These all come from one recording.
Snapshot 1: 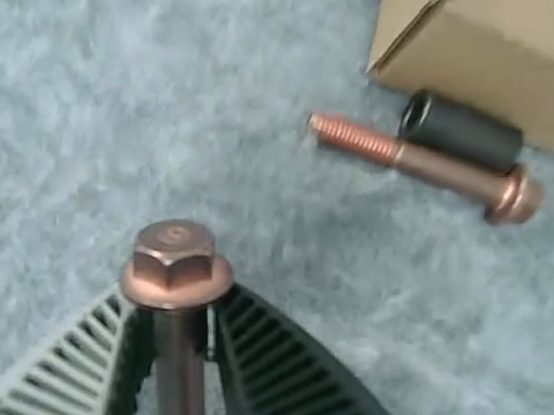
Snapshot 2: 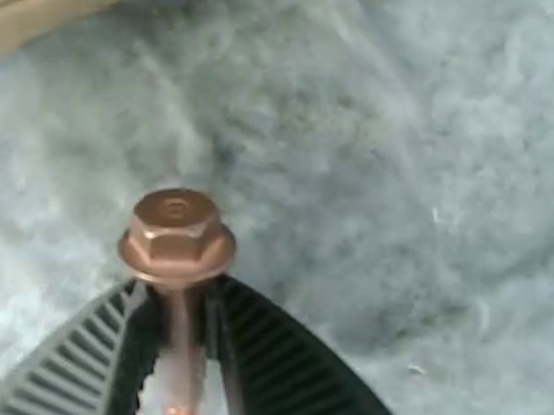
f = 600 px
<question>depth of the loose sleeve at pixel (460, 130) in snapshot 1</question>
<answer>0.188 m</answer>
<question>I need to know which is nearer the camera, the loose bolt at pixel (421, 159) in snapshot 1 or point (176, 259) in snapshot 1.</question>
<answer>Point (176, 259) in snapshot 1</answer>
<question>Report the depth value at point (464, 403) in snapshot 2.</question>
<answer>0.157 m</answer>
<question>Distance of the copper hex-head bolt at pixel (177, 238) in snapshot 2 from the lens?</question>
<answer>0.110 m</answer>
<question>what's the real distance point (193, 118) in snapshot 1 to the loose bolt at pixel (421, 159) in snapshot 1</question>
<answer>0.072 m</answer>
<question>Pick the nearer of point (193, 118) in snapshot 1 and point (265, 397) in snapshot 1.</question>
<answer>Point (265, 397) in snapshot 1</answer>
